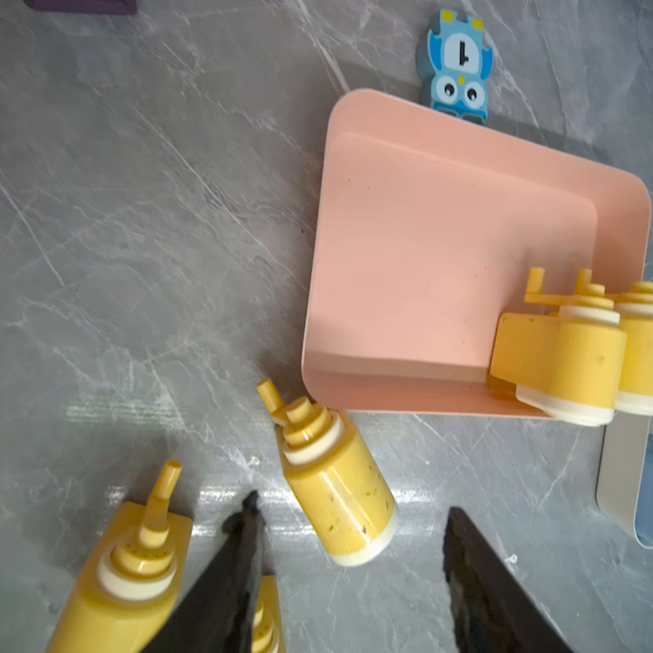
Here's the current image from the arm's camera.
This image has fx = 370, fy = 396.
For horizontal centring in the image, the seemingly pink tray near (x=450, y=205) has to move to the left.
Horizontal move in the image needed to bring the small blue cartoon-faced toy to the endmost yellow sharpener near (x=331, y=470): left.
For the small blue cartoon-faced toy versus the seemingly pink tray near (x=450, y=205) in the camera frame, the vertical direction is up.
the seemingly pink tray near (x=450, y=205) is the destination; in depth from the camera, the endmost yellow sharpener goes farther
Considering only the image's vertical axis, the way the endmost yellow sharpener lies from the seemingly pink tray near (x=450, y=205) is down.
